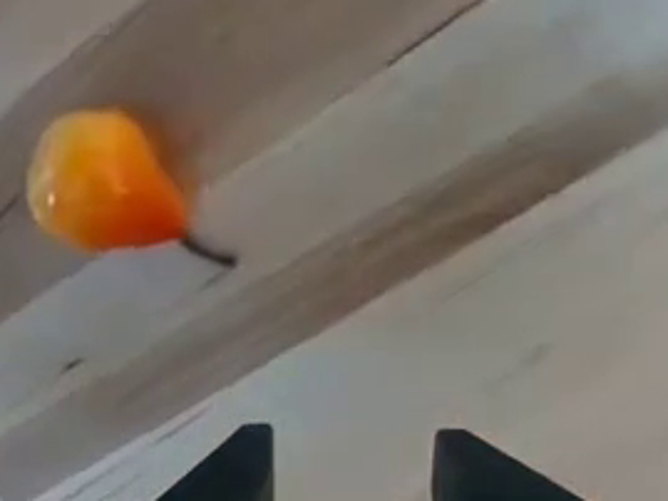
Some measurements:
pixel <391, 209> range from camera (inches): 7.5
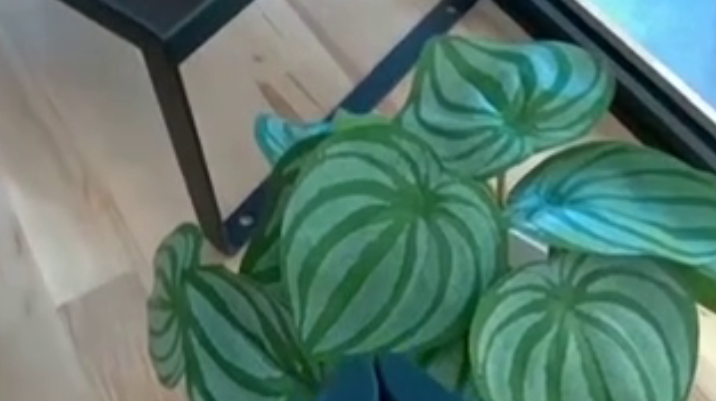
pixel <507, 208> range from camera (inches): 7.1
